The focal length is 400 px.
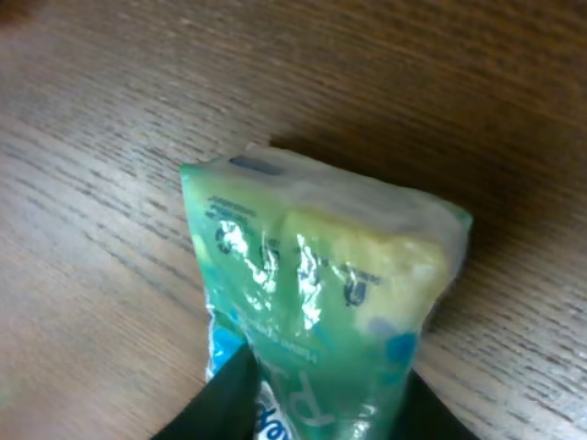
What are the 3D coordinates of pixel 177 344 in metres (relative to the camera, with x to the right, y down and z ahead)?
(-0.038, 0.041, 0.132)

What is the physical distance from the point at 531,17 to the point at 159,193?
0.096 meters

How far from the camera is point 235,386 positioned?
72 millimetres

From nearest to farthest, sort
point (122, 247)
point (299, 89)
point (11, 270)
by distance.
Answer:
point (299, 89) < point (122, 247) < point (11, 270)

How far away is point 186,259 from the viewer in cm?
11.8

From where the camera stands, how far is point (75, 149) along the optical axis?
122mm

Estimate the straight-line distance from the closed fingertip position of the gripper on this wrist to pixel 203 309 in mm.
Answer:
42

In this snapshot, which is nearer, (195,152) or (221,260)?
(221,260)

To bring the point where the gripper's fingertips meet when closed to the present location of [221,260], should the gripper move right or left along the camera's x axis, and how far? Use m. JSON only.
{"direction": "left", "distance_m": 0.019}

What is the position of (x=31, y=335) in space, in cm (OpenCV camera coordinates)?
(-11.0, 4.9, 17.2)

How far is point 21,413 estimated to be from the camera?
0.665 feet

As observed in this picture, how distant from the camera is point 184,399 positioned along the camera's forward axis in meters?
0.141

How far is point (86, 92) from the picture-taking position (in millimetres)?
112

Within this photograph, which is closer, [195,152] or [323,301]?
[323,301]

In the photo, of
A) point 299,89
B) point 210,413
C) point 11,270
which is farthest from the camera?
point 11,270

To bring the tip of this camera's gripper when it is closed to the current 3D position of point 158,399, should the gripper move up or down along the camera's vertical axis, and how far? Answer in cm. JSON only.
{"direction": "down", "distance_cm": 3.1}

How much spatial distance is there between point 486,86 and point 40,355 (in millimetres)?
194

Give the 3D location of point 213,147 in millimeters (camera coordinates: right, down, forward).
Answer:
(-20, -18, 100)

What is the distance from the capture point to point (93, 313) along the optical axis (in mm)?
147

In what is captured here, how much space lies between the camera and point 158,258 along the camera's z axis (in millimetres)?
122

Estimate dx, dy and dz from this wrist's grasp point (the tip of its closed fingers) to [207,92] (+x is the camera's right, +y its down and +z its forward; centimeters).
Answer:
(-2.6, -6.5, 0.1)

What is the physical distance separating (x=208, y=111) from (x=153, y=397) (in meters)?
0.110

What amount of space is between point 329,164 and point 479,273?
0.131 feet

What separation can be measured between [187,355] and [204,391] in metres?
0.067

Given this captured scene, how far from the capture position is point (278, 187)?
0.073m

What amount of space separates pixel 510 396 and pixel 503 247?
3.7 cm

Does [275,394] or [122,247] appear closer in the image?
[275,394]
